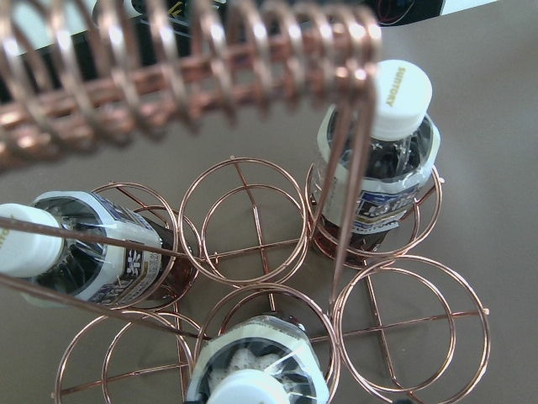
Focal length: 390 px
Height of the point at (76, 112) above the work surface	28.7 centimetres
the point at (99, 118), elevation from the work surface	28.6 centimetres
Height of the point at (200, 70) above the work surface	28.0 centimetres
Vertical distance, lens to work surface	36.0 centimetres
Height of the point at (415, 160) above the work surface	16.8 centimetres
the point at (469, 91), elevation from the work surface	0.0 centimetres
